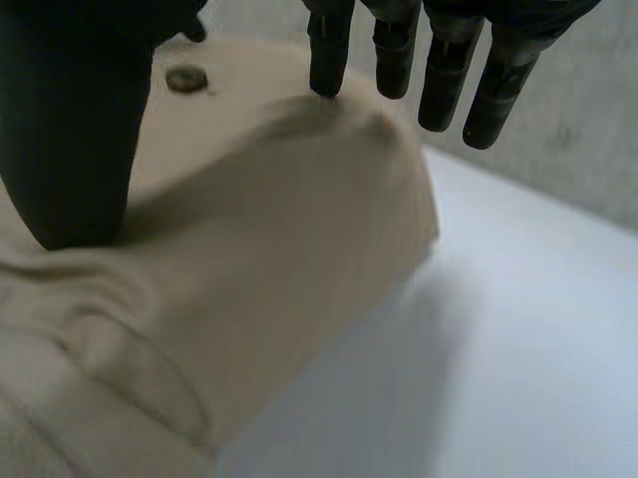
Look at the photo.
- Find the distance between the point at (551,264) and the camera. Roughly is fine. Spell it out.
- Three hundred ninety-eight millimetres
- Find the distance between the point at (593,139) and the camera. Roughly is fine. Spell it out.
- Four hundred fifty-one millimetres
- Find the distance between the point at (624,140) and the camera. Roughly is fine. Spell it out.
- Four hundred thirty-five millimetres
